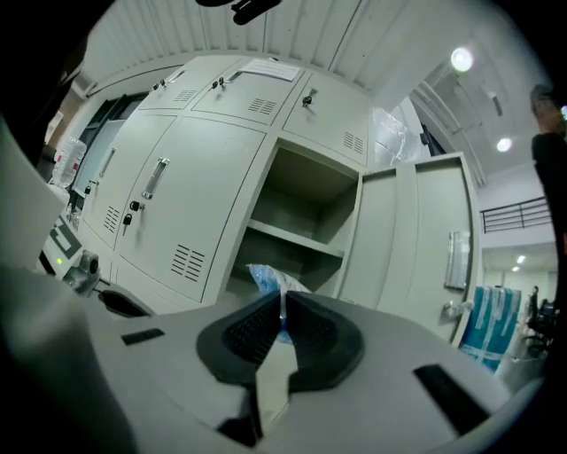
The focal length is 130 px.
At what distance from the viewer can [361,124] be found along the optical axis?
14.25 inches

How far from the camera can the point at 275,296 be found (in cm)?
10.0

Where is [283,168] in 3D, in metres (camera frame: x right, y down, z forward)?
(0.001, -0.196, 0.437)

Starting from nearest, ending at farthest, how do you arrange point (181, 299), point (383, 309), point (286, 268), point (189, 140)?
1. point (383, 309)
2. point (181, 299)
3. point (189, 140)
4. point (286, 268)

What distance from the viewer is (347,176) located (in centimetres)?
37.0

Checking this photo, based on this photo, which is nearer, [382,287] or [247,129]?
[382,287]

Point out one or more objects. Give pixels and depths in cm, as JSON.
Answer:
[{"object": "packet", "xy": [268, 277], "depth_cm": 13.5}]

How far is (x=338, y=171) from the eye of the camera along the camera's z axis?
1.145 feet

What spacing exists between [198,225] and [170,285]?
14.8 cm

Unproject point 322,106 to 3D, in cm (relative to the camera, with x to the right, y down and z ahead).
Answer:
(12.8, -38.6, 34.3)

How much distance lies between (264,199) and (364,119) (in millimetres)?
564

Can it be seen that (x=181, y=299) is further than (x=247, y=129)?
No

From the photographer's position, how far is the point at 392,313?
0.168m

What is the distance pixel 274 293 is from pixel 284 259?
0.580 m

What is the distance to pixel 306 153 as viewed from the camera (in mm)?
324

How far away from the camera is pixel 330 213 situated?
22.49 inches

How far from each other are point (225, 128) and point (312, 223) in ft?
1.868

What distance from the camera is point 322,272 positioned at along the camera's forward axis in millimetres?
464
